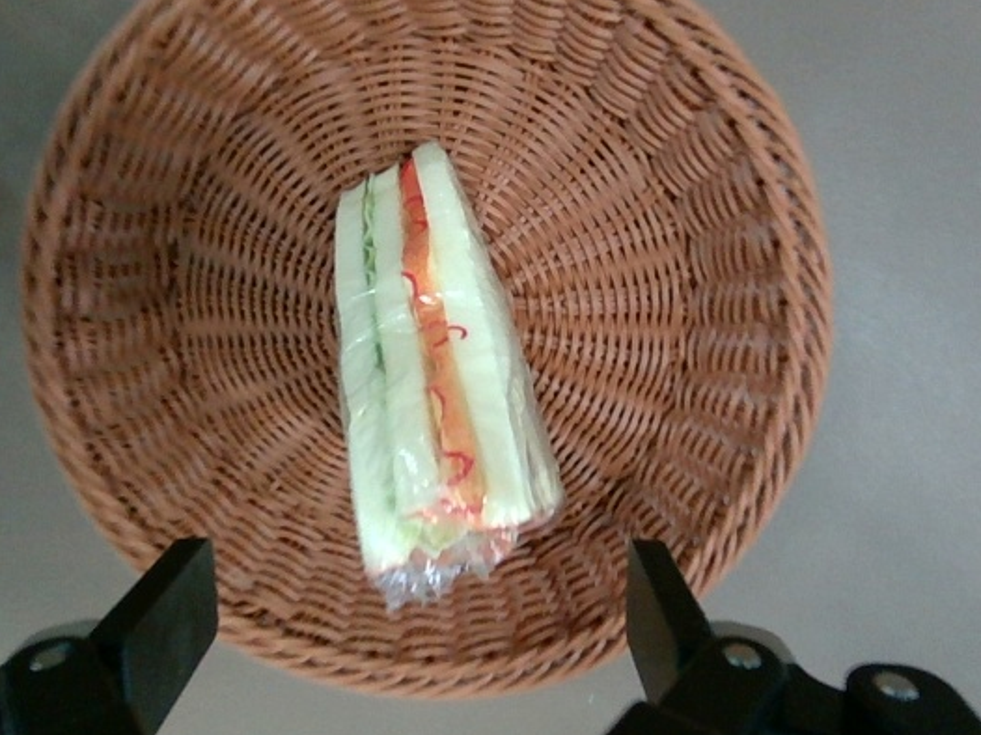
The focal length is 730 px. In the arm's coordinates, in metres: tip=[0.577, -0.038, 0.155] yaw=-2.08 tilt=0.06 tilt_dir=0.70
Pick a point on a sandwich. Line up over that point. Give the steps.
Sandwich: at (429, 396)
Spot straight below the gripper: (440, 502)
Offset right in the picture ≈ -0.004 m
Offset up in the picture ≈ 0.024 m
Picture right, in the arm's axes = (cos(yaw), sin(yaw)) = (cos(-2.08), sin(-2.08)) = (-0.487, -0.873)
Picture up, in the arm's axes = (-sin(yaw), cos(yaw)) = (0.873, -0.487)
Move = offset right × picture right + offset up × picture up = -0.004 × (-0.487, -0.873) + 0.024 × (0.873, -0.487) = (0.023, -0.008) m
New position = tip + move = (0.577, -0.038) + (0.023, -0.008) = (0.600, -0.046) m
Length of the move = √(0.023² + (-0.008)²) = 0.024 m
Already lined up (within 0.02 m)? 0.024 ≥ 0.02, so no
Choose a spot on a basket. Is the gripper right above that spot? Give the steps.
Basket: at (663, 105)
Spot straight below the gripper: (440, 502)
Offset right in the picture ≈ 0.074 m
Offset up in the picture ≈ 0.114 m
Picture right, in the arm's axes = (cos(yaw), sin(yaw)) = (cos(-2.08), sin(-2.08)) = (-0.487, -0.873)
Picture up, in the arm's axes = (-sin(yaw), cos(yaw)) = (0.873, -0.487)
Move = offset right × picture right + offset up × picture up = 0.074 × (-0.487, -0.873) + 0.114 × (0.873, -0.487) = (0.063, -0.120) m
New position = tip + move = (0.577, -0.038) + (0.063, -0.120) = (0.640, -0.158) m
Length of the move = √(0.063² + (-0.120)²) = 0.136 m
Lined up (within 0.02 m)? 0.136 ≥ 0.02, so no
